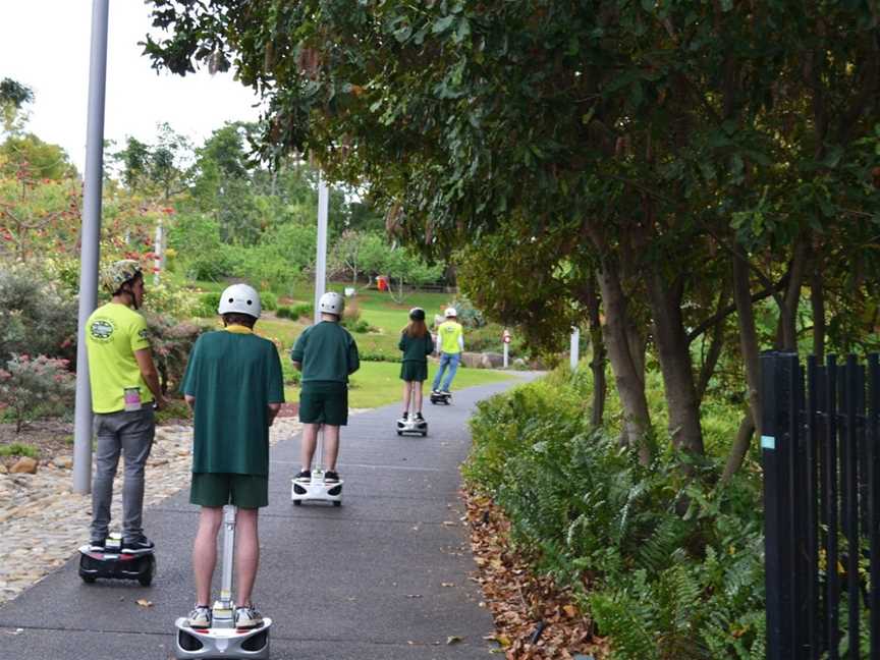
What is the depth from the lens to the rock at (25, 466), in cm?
1164.8
